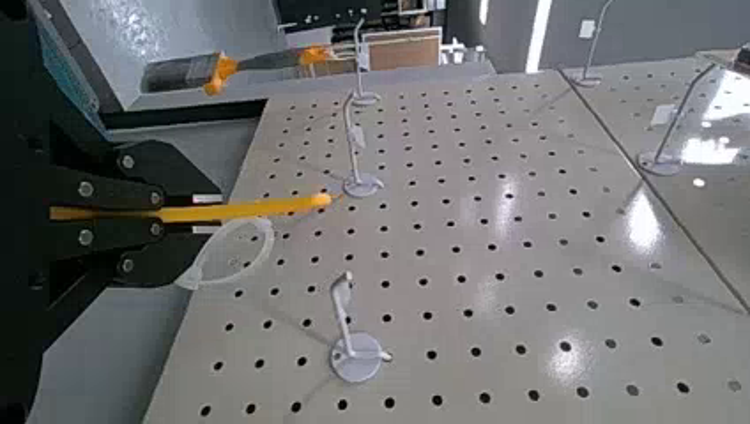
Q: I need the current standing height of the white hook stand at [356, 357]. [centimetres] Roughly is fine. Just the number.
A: 8
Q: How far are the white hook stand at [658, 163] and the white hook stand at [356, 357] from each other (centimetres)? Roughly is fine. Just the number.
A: 33
